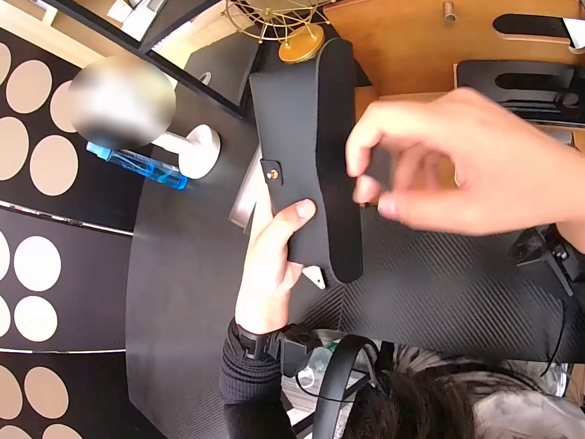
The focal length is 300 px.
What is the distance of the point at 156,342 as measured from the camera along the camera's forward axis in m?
0.564

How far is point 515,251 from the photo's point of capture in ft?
0.514

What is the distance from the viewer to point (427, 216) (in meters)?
0.128

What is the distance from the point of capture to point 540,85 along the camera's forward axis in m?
0.245

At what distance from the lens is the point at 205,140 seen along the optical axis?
537 millimetres

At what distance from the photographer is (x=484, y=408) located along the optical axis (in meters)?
0.164

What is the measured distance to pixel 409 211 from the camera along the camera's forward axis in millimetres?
134

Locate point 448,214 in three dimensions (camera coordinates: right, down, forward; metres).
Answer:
(0.069, -0.003, 0.121)

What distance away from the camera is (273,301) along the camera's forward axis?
10.74 inches

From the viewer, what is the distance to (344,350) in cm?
49.5
